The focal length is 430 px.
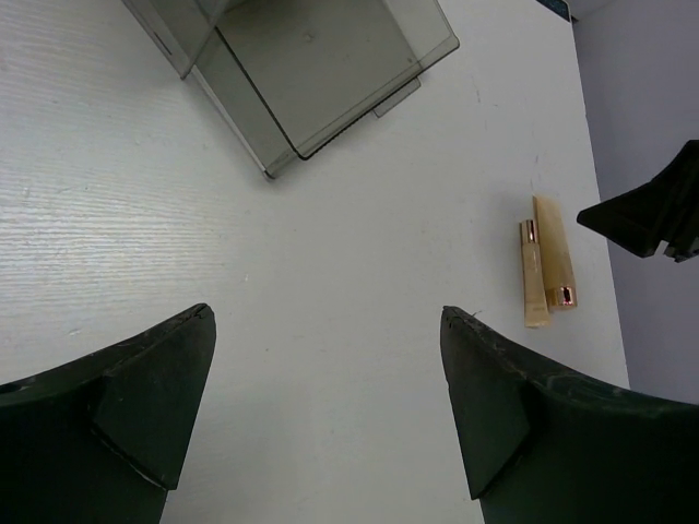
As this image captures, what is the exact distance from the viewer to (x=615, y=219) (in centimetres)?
39.3

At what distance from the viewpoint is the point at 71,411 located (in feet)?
0.24

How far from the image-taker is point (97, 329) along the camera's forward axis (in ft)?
0.82

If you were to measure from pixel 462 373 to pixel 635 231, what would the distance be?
1.153 ft

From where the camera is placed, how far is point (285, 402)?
31.3 cm

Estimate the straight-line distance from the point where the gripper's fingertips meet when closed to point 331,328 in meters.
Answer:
0.20

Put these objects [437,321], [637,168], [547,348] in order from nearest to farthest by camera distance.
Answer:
[437,321] < [547,348] < [637,168]

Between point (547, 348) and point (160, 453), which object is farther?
point (547, 348)

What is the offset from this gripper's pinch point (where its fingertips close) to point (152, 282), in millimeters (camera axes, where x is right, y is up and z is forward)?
(-115, 6, 123)

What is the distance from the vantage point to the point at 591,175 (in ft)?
2.12

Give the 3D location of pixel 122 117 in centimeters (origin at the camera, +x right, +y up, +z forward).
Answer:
(-14.2, 9.7, 27.6)

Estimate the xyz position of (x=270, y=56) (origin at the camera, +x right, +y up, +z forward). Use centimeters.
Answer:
(-5.7, 17.0, 34.5)

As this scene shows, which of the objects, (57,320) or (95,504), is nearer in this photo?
(95,504)

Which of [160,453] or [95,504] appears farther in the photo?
[160,453]

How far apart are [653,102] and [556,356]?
0.43 meters

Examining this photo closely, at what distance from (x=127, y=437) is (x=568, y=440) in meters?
0.09

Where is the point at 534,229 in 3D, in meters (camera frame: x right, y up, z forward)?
(0.234, 0.044, 0.517)

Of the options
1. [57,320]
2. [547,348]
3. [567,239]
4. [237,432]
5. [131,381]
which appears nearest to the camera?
[131,381]

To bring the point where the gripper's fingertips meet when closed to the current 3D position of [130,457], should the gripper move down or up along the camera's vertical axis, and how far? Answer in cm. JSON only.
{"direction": "down", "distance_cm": 2.5}

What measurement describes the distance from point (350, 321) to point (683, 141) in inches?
23.55

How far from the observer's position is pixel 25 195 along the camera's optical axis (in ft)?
0.79

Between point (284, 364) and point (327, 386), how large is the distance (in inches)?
1.65

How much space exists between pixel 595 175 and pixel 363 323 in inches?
22.33

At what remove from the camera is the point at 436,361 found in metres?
0.41

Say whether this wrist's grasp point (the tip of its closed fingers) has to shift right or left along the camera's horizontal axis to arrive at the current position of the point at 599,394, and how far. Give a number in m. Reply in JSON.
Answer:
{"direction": "right", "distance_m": 0.049}

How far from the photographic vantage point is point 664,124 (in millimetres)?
632

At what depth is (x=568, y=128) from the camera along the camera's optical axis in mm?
624
